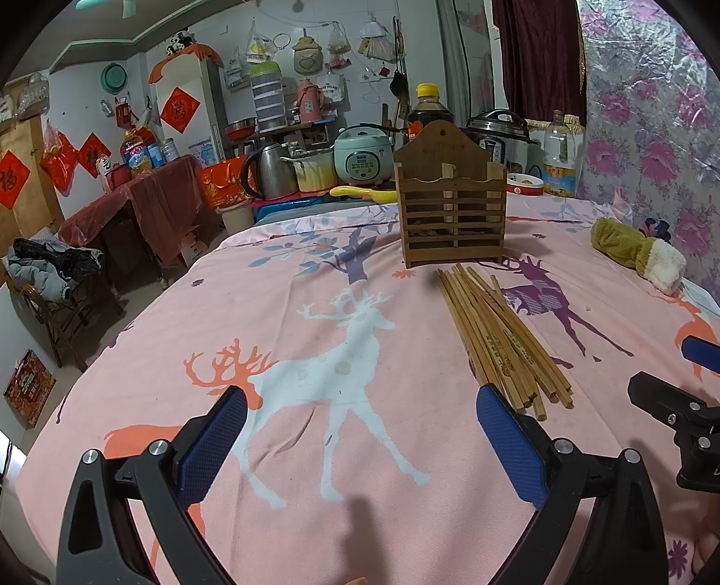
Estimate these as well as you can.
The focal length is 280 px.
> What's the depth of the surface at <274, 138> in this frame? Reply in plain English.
75.5 inches from the camera.
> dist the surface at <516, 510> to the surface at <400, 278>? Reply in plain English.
About 11.2 inches apart.
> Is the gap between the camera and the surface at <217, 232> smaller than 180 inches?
yes
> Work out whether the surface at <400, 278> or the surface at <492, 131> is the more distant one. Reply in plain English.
Looks like the surface at <492, 131>.
